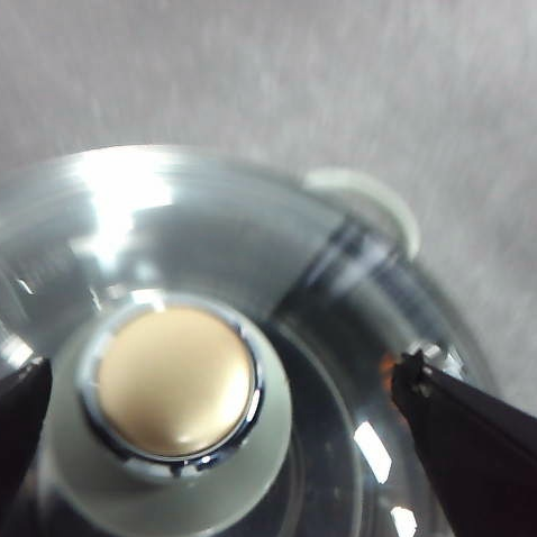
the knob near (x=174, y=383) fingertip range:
14 mm
